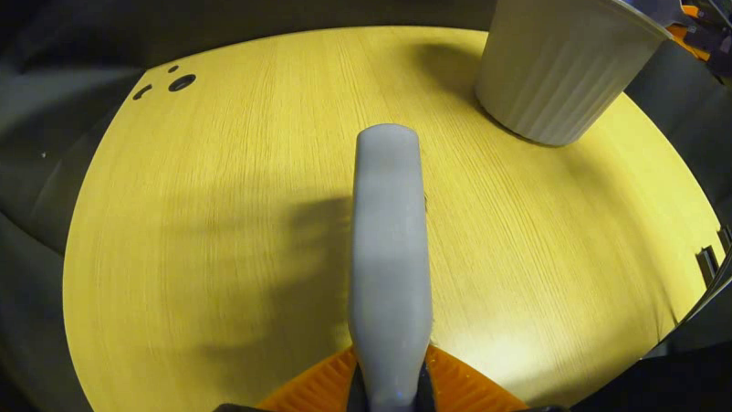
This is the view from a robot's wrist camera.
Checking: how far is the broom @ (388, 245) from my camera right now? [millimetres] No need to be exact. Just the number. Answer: 115
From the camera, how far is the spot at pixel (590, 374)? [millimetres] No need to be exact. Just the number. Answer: 171
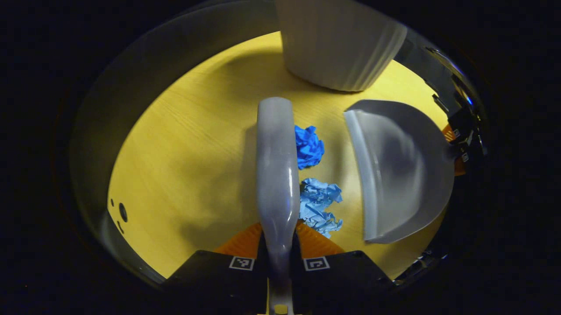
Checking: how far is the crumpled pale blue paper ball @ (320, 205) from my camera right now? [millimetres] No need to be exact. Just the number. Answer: 137
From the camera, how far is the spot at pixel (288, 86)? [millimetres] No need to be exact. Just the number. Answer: 199
